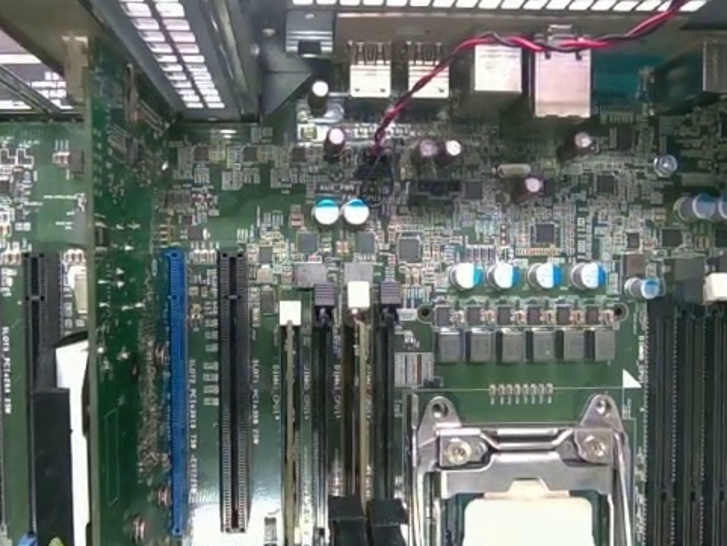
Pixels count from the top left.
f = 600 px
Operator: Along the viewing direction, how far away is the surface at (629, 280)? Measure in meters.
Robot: 0.21 m
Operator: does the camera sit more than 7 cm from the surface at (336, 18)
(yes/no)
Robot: yes
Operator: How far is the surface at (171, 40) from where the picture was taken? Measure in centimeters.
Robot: 13 cm
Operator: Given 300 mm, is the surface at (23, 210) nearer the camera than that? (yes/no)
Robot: yes
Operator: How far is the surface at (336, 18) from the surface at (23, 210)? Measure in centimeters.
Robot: 12 cm
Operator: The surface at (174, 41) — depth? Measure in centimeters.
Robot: 13 cm
